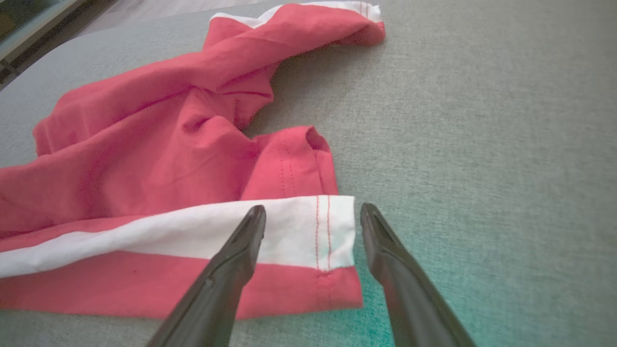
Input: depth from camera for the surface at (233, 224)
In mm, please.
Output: Depth: 113 mm.
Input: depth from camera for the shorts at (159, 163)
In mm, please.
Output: Depth: 130 mm.
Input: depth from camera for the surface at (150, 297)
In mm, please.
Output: Depth: 123 mm.
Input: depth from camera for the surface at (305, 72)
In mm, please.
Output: Depth: 187 mm.
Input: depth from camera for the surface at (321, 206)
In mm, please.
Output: Depth: 108 mm.
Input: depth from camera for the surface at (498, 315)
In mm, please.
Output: Depth: 99 mm.
